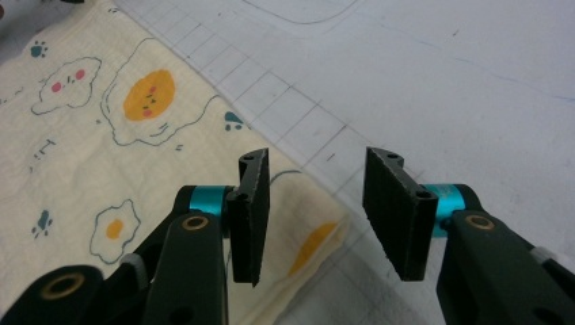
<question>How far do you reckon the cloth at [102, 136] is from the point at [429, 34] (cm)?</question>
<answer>19.3</answer>
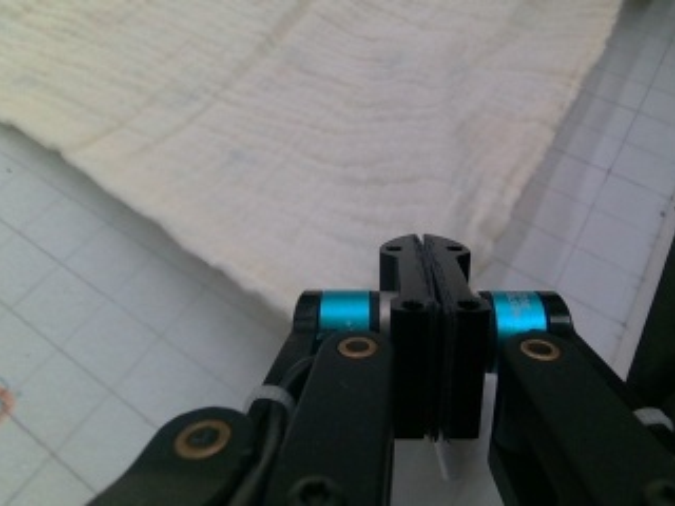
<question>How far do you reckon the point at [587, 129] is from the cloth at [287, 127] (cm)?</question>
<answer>12.3</answer>
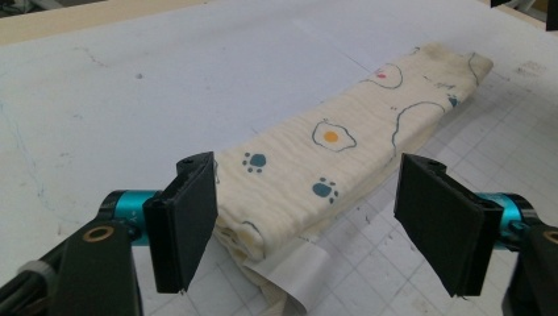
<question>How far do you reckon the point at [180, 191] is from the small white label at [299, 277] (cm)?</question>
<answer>9.2</answer>
